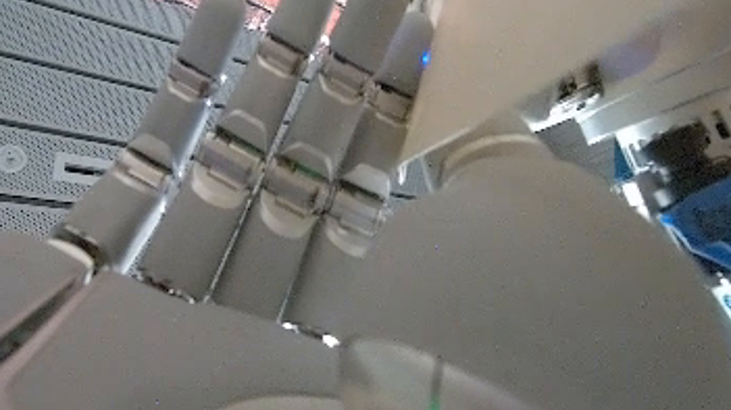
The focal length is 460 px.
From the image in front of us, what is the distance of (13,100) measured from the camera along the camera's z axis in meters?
1.103

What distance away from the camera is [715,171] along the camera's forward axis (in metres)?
0.153

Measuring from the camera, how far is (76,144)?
117.6 cm

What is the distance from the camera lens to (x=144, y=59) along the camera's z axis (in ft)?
4.566

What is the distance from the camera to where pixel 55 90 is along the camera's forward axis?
118.3 cm

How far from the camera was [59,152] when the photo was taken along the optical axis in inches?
44.89

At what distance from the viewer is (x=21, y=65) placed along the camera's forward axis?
3.748ft

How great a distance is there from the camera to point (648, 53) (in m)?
0.191

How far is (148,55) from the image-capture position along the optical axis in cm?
140.9
